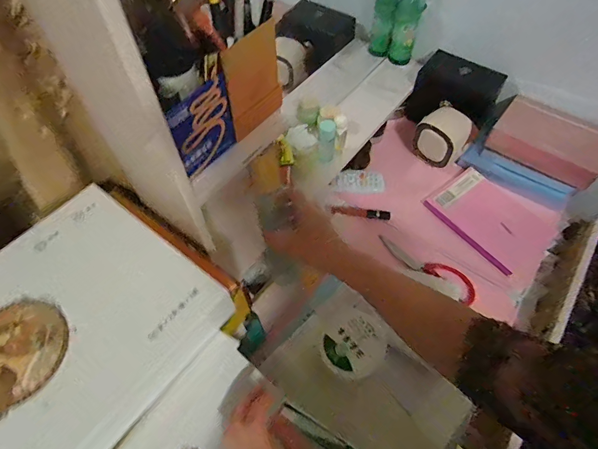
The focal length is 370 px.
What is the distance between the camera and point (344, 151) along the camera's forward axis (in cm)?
71.7

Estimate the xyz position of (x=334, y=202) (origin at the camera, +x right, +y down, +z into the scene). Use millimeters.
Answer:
(70, -43, 727)

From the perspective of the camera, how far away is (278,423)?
1.589 feet

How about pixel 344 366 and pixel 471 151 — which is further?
pixel 471 151

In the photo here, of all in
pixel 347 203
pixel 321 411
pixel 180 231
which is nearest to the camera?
pixel 180 231

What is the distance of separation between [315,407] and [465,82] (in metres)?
0.675

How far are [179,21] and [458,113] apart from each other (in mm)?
571

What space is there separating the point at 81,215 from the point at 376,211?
19.34 inches

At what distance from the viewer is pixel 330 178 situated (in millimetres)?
735

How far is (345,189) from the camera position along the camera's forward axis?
73.0 centimetres

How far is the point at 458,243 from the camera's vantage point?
0.670 m

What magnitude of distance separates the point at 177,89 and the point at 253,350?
35.0 centimetres

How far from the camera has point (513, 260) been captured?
0.701 metres

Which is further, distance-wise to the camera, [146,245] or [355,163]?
[355,163]

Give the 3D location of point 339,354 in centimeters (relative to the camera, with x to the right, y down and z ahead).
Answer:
(5.6, 18.0, 51.9)

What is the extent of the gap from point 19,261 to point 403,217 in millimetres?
580

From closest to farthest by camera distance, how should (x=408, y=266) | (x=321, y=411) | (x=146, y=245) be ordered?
(x=146, y=245), (x=321, y=411), (x=408, y=266)

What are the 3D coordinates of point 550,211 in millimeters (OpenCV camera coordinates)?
(478, -24, 712)

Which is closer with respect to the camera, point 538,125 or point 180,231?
point 180,231

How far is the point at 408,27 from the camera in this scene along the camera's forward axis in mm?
767

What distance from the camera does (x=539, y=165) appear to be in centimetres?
70.0

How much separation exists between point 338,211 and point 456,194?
235 mm

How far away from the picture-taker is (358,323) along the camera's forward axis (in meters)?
0.532
